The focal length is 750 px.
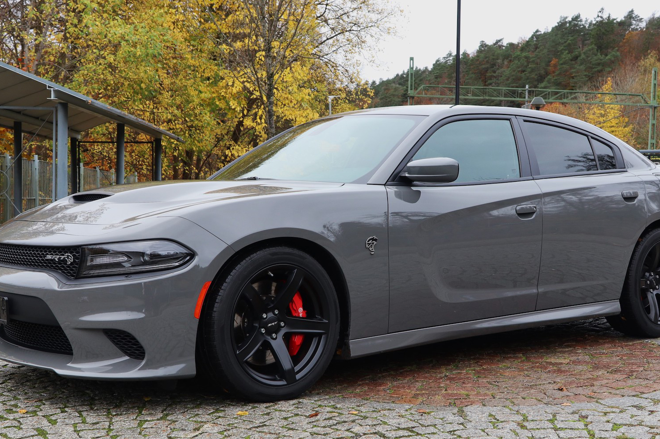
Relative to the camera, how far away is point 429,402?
379 cm

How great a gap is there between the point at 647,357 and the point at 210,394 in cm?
283

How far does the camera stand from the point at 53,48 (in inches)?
722

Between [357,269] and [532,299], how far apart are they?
1387 millimetres

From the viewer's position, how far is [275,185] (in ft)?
13.6

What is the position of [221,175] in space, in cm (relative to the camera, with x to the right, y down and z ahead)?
(-71, -29, 489)

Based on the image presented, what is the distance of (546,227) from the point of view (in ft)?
15.4

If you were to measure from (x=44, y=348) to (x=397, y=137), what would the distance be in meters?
2.24

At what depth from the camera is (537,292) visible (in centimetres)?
468

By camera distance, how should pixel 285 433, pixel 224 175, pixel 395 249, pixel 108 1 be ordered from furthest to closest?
pixel 108 1 → pixel 224 175 → pixel 395 249 → pixel 285 433

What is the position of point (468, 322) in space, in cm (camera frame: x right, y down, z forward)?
(82, 61, 438)

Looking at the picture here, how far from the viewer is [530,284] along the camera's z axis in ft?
15.2

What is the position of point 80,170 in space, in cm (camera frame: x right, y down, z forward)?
(-651, -128, 1964)

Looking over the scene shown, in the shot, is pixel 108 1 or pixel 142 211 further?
pixel 108 1

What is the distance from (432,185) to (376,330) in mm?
898

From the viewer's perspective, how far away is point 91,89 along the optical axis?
18.7 meters

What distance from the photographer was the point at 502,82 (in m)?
71.3

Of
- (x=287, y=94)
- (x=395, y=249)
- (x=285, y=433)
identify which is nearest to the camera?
(x=285, y=433)

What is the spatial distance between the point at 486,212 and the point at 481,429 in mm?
1459

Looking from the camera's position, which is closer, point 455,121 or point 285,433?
point 285,433

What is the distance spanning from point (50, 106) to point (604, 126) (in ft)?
162

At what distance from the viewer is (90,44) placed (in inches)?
735

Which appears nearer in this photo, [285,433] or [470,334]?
[285,433]
